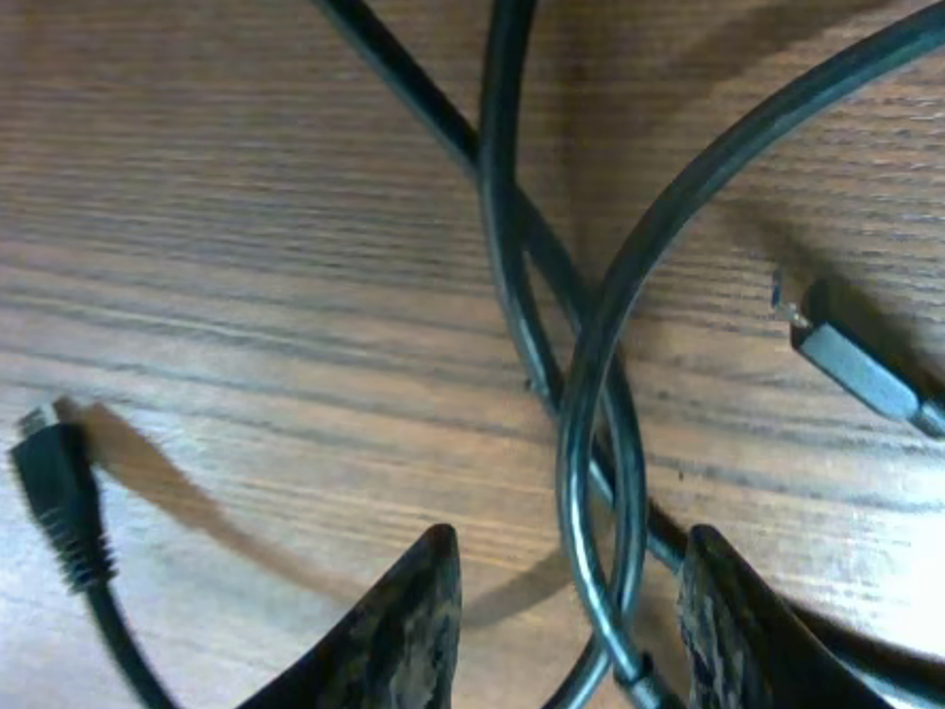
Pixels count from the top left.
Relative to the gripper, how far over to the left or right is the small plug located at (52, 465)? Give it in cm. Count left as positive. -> +12.5
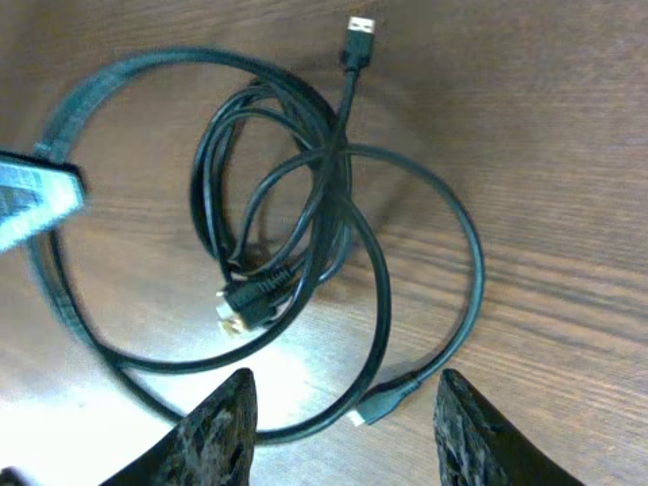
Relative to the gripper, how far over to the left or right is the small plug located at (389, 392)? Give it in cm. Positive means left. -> -2.5
